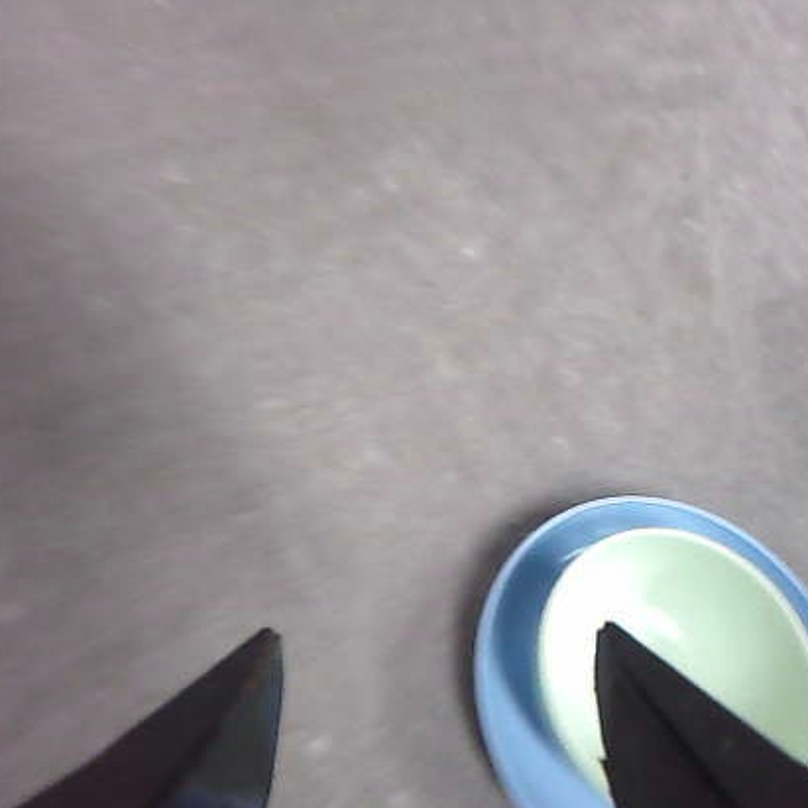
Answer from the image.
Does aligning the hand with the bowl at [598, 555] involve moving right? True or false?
true

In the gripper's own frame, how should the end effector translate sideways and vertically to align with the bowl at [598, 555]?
right 2.9 inches, down 5.0 inches

